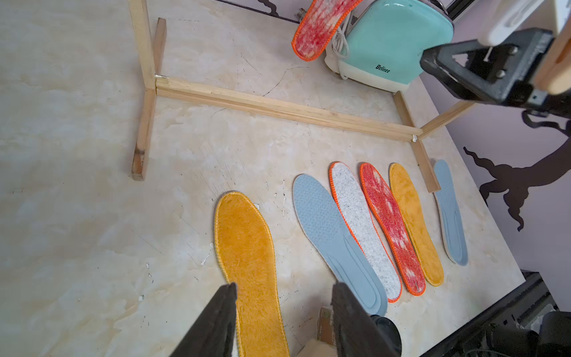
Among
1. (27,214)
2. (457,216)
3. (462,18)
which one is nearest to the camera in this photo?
(27,214)

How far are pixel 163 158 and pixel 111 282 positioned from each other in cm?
15.0

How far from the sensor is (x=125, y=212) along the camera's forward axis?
27.0cm

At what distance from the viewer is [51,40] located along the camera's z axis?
11.83 inches

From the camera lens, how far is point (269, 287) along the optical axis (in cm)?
30.8

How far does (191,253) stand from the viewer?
0.287m

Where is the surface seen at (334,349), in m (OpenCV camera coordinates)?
(0.055, 0.182, 0.264)

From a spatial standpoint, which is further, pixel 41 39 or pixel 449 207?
pixel 449 207

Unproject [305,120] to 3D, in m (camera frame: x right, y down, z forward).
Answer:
(0.039, -0.109, 0.442)

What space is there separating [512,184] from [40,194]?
1.008m

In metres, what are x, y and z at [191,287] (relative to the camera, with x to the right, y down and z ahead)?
(-0.115, 0.123, 0.275)

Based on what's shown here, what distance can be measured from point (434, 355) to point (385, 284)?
0.133 m

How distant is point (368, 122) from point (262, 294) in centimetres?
37.7

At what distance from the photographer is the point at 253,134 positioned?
39.2 centimetres

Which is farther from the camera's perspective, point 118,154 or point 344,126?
point 344,126

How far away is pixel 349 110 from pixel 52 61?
52.7 centimetres

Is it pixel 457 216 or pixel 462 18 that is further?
pixel 462 18

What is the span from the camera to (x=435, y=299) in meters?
0.433

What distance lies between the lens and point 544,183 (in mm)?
601

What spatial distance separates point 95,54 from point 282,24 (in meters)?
0.401

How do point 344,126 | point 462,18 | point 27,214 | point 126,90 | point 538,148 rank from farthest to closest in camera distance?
point 462,18, point 538,148, point 344,126, point 126,90, point 27,214

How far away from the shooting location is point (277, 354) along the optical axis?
0.286 metres

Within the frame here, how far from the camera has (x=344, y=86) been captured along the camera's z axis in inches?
22.13
